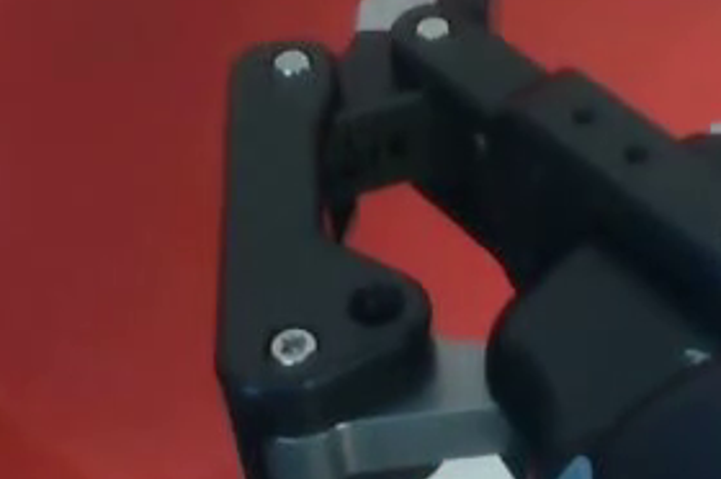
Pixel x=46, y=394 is 0.0 cm above the table.
